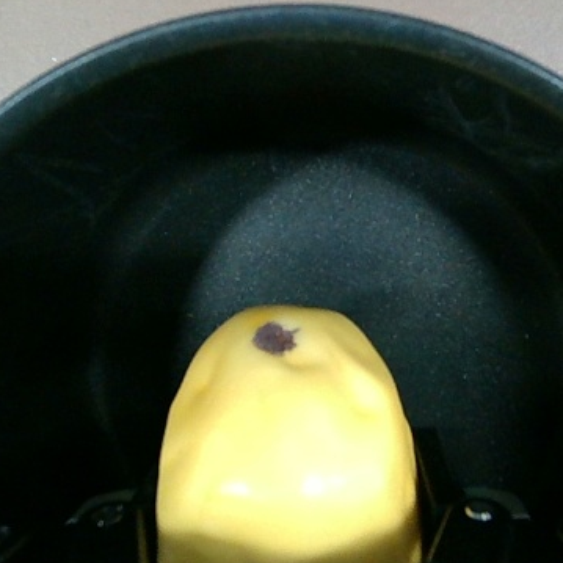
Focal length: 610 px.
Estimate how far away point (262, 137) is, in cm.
17.3
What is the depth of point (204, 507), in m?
0.109
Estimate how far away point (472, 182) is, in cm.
17.5
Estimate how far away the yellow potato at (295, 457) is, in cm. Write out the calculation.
Physical size ≈ 5.1 cm
Endpoints: (160, 457), (414, 457)
Apparent size = 414 − 160 = 254 px
Depth = focal length × physical size / apparent size = 610 × 5.1 / 254 = 12.2 cm
